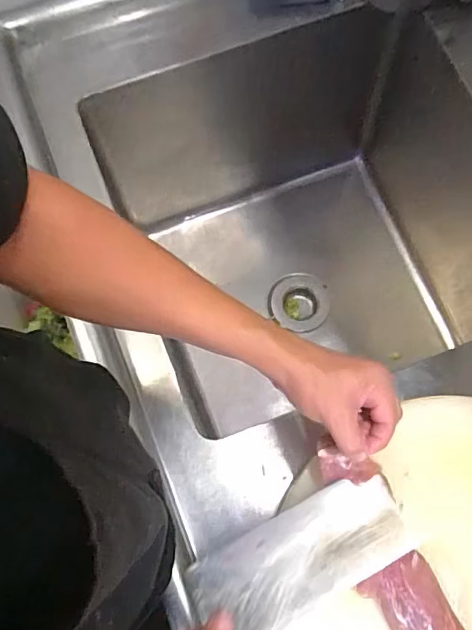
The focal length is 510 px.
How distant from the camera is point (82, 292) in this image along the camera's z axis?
0.388 m

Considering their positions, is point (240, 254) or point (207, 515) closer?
point (207, 515)

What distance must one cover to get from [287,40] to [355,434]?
0.625 meters

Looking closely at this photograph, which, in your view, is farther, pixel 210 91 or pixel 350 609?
pixel 210 91

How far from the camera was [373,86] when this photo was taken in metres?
0.954

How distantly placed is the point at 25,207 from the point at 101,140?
560 mm

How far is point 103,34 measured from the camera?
796 mm

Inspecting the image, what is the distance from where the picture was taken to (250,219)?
1.116 meters

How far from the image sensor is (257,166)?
1020 mm

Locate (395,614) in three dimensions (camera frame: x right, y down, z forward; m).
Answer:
(0.144, 0.273, 0.418)

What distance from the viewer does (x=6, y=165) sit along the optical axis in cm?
34.3

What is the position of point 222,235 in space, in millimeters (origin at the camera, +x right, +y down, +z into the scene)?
(-25, -141, 1064)

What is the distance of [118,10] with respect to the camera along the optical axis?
79.4 centimetres

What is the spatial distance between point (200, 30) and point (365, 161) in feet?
1.379

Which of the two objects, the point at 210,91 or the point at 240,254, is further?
the point at 240,254

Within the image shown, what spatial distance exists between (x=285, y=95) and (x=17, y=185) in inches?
25.58

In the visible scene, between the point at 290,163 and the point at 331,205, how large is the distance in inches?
5.69

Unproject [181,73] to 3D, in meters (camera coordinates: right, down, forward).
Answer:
(-0.073, -0.319, 0.789)

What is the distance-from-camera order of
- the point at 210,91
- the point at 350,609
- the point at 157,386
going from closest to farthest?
the point at 350,609 → the point at 157,386 → the point at 210,91

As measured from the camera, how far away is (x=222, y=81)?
839 mm

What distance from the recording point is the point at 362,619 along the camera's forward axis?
0.441 meters

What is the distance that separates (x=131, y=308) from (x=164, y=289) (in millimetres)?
30

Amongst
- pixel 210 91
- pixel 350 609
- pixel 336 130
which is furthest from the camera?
pixel 336 130
